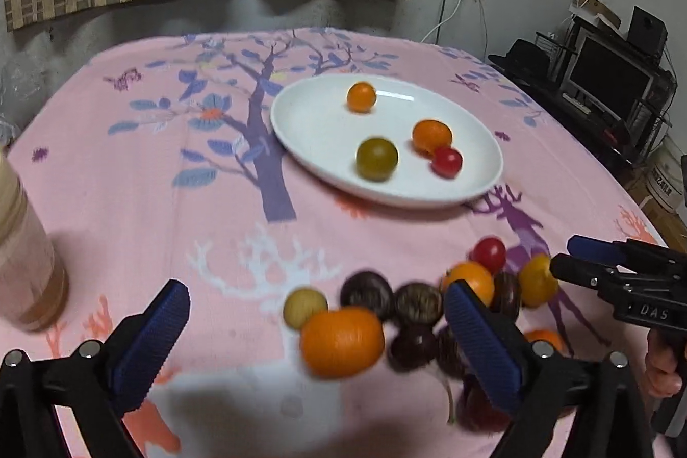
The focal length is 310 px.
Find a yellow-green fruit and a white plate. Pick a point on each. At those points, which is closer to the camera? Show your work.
Yellow-green fruit: at (304, 301), depth ≈ 17.4 cm
White plate: at (313, 122), depth ≈ 34.6 cm
Comparison: 17.4 < 34.6
Closer: yellow-green fruit
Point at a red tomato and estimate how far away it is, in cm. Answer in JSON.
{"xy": [491, 253], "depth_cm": 20.9}
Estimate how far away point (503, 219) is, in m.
0.27
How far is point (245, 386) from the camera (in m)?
0.15
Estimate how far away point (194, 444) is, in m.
0.12
